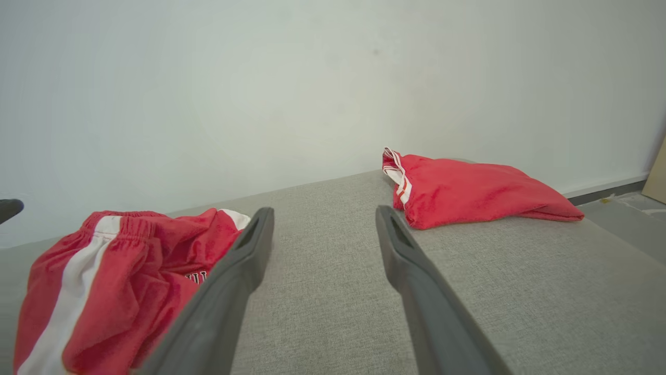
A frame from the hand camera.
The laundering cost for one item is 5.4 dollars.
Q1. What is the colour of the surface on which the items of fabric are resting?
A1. Grey

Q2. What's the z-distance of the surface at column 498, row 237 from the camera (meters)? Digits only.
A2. 0.27

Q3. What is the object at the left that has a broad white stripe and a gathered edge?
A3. A garment

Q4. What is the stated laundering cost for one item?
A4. 5.4 dollars

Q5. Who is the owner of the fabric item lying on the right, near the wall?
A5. The photo cannot show this.

